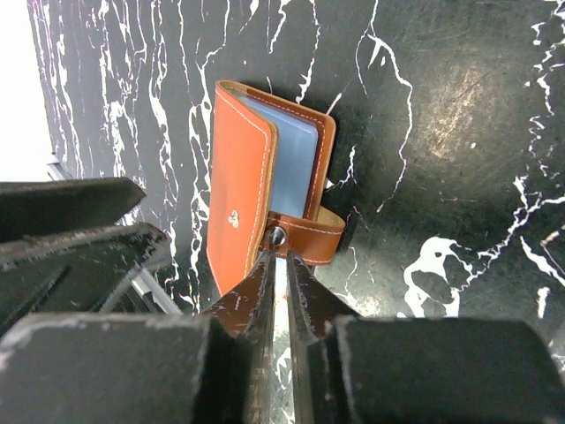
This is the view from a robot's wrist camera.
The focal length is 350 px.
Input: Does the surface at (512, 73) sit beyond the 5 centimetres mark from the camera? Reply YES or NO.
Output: YES
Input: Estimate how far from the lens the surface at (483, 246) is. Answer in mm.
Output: 118 millimetres
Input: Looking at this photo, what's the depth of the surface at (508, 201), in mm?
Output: 109 millimetres
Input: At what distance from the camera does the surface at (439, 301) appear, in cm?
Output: 13.5 centimetres
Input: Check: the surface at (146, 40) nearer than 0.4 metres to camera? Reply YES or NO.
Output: YES
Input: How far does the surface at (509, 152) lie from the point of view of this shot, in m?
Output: 0.105 metres
